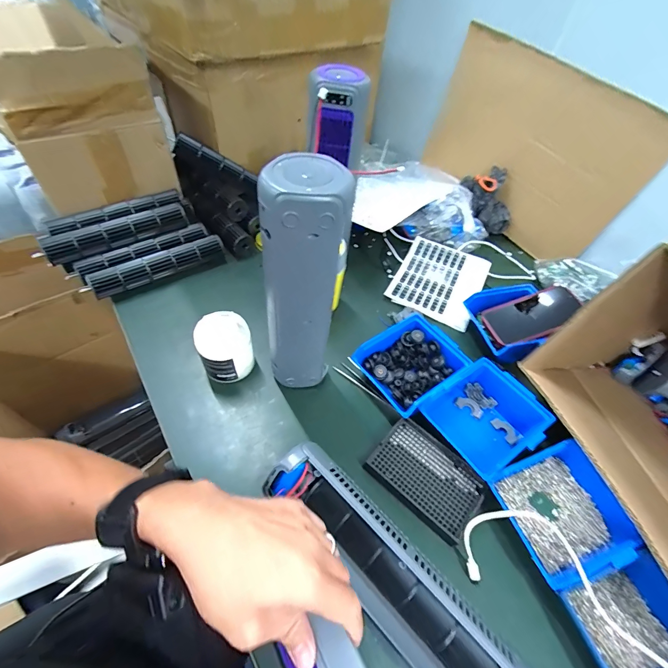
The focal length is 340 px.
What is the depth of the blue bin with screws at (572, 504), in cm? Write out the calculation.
Endpoints: (532, 455), (602, 572)
Actual span ≈ 15.9 cm
Apparent span = √((602 - 532)² + (572 - 455)²) = 136 px
Distance from the camera = focal length × actual span / apparent span = 340 × 15.9 / 136 = 39.8 cm
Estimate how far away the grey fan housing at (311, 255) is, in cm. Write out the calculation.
Endpoints: (305, 152), (305, 388)
Actual span ≈ 28.0 cm
Apparent span = 388 - 152 = 236 px
Distance from the camera = focal length × actual span / apparent span = 340 × 28.0 / 236 = 40.3 cm
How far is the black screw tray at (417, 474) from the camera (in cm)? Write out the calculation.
Endpoints: (384, 437), (473, 516)
Actual span ≈ 15.2 cm
Apparent span = √((473 - 384)² + (516 - 437)²) = 119 px
Distance from the camera = focal length × actual span / apparent span = 340 × 15.2 / 119 = 43.4 cm
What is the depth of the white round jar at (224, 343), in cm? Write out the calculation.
Endpoints: (224, 311), (224, 383)
Actual span ≈ 10.6 cm
Apparent span = 383 - 311 = 72 px
Distance from the camera = focal length × actual span / apparent span = 340 × 10.6 / 72 = 50.1 cm
